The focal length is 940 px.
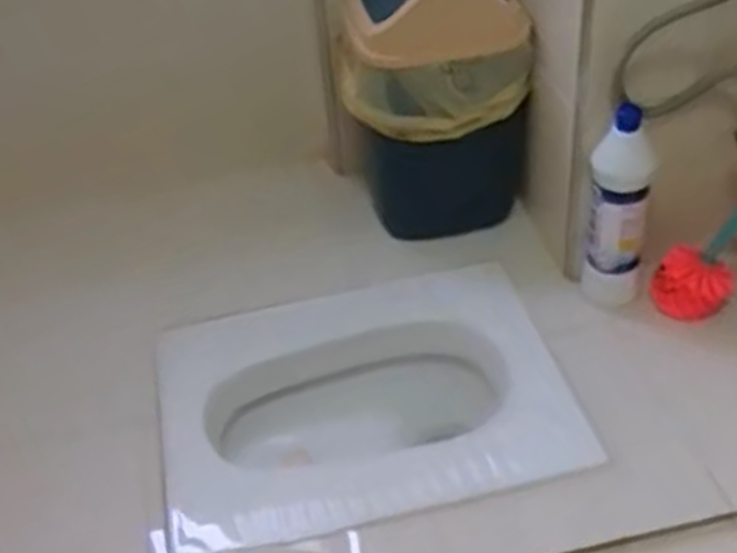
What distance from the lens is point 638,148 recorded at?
108.9cm

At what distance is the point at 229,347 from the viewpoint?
4.028 feet

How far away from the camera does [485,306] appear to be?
125.8 centimetres

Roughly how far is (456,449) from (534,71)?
19.13 inches

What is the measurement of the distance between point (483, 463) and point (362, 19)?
584 mm

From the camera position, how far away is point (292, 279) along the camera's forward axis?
130.7cm

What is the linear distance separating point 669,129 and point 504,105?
0.209 meters

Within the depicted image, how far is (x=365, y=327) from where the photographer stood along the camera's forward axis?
1256 millimetres

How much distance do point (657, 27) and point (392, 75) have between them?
31.8 centimetres

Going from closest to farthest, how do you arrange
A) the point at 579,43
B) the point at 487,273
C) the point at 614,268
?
the point at 579,43 < the point at 614,268 < the point at 487,273

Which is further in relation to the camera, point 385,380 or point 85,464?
point 385,380

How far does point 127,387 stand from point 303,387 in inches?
9.68

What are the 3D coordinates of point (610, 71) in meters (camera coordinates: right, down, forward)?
(0.267, -0.226, 1.047)

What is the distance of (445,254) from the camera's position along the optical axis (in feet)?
4.395

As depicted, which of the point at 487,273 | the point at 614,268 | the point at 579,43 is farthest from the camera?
the point at 487,273

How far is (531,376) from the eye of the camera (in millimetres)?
1130

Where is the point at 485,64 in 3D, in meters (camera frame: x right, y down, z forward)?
(0.145, -0.263, 1.175)

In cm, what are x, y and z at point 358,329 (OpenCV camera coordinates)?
(-1.4, 7.0, 125.1)

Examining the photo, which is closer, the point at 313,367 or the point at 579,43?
the point at 579,43

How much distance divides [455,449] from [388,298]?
0.852 feet

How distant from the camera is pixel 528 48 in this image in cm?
118.7

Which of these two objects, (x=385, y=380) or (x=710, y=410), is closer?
(x=710, y=410)

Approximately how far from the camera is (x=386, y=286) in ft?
4.255
